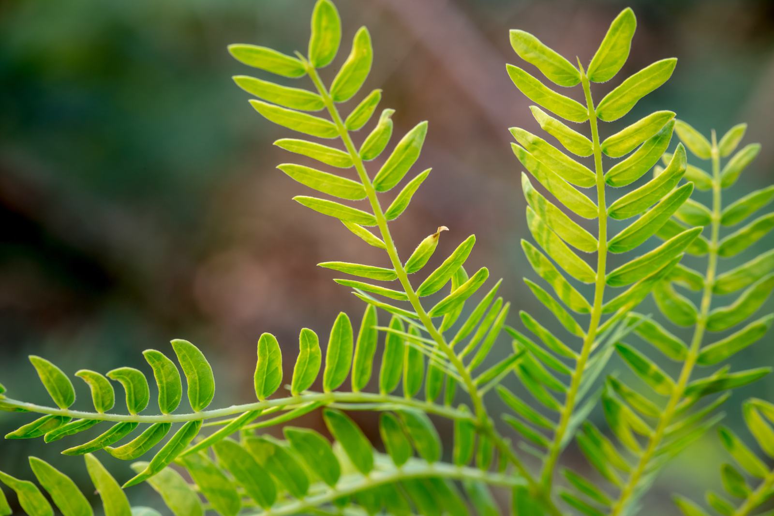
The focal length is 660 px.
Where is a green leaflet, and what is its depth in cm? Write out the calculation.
Location: (651, 260)
Edge pixels: (609, 285), (700, 230)
Apparent size = √((700 - 609)² + (285 - 230)²) = 106 px
Real size ≈ 1.3 cm
Depth = focal length × real size / apparent size = 660 × 1.3 / 106 = 8.1 cm
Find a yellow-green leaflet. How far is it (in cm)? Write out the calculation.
Location: (280, 94)
Edge pixels: (232, 77), (324, 106)
Apparent size = √((324 - 232)² + (106 - 77)²) = 96 px
Real size ≈ 1.1 cm
Depth = focal length × real size / apparent size = 660 × 1.1 / 96 = 7.6 cm
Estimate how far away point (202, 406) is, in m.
0.083
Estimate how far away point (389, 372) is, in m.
0.101
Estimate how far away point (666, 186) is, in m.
0.077
